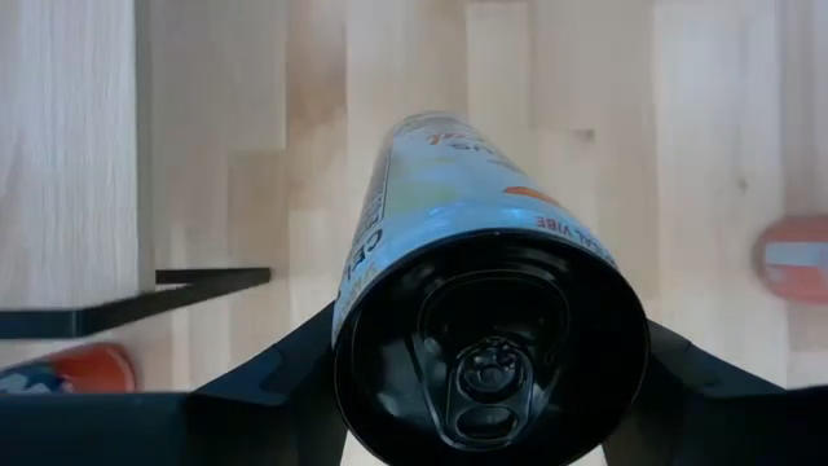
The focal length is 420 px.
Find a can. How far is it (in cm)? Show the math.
Location: (489, 337)
Edges: (340, 288), (630, 288)
Size in the image = 630 - 340 = 290 px
Real size ≈ 4.9 cm
Depth = focal length * real size / size in the image = 420 * 4.9 / 290 = 7.1 cm
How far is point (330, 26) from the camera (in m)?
0.324
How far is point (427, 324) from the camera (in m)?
0.072
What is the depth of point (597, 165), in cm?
31.7
